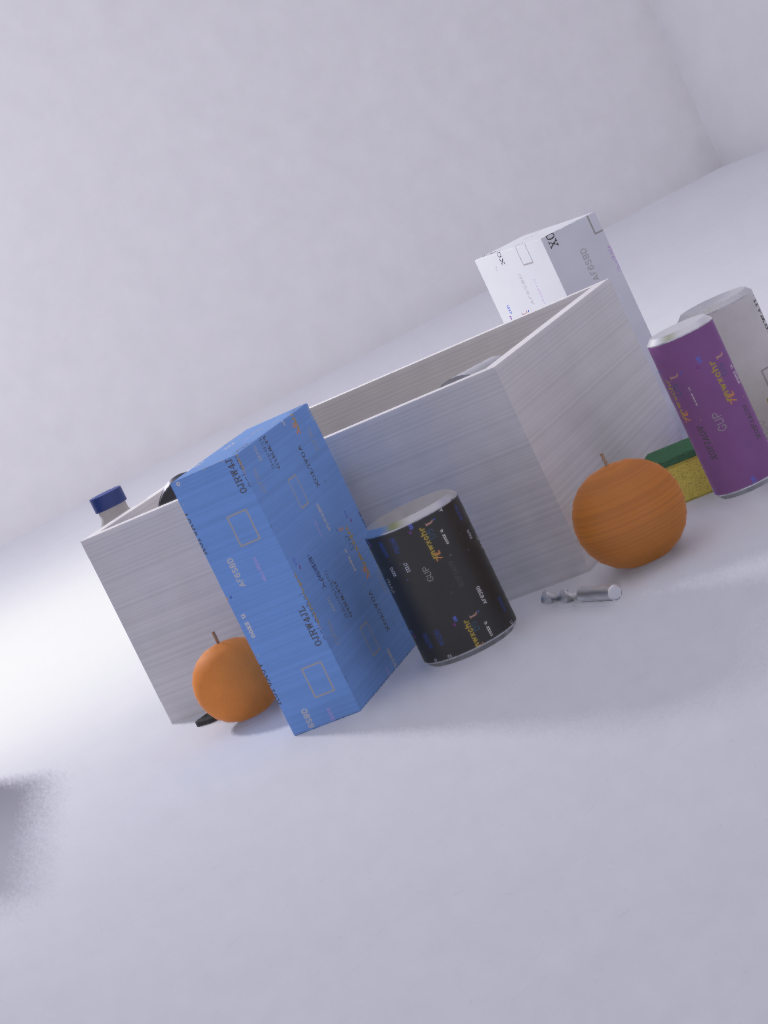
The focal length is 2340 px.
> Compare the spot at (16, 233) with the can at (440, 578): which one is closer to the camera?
The can at (440, 578).
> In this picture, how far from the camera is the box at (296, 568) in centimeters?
165 centimeters.
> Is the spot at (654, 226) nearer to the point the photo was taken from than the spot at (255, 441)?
No.
